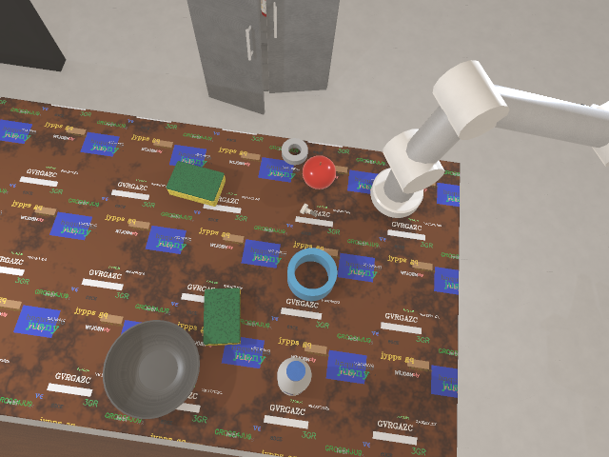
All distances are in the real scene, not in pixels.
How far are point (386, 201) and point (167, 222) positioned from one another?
500 mm

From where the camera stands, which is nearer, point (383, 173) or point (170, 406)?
point (170, 406)

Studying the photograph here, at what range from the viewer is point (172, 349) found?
93.2 centimetres

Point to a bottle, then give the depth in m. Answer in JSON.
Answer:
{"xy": [293, 375], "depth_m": 0.709}

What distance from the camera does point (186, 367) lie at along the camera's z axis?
914mm

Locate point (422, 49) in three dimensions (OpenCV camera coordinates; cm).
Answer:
(56.7, -85.9, 219.4)

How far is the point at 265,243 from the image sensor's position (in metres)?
1.032

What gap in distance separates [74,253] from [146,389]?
0.339 metres

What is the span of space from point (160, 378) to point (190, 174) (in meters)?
0.443

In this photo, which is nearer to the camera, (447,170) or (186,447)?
(447,170)

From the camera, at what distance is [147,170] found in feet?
3.560

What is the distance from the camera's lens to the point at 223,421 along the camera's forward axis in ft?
2.928

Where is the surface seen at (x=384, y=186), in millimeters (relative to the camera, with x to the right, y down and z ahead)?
(184, -97, 1046)

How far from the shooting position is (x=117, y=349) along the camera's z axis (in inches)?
35.16

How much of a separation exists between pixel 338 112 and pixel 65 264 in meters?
1.372

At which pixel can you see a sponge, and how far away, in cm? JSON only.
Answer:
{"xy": [196, 183], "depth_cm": 104.0}

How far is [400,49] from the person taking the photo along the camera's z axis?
218.8cm

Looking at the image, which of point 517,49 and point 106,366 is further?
point 517,49

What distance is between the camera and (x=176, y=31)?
2.161 metres
